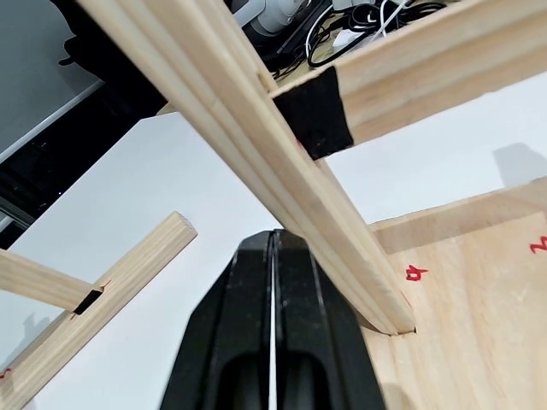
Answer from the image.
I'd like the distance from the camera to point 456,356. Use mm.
Approximately 113 mm

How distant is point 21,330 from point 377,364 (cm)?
Approximately 38.0 cm

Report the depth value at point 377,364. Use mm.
Approximately 125 mm

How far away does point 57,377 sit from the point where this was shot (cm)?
Approximately 22.6 cm

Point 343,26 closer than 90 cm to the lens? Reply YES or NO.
YES

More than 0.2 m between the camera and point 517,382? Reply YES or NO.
NO

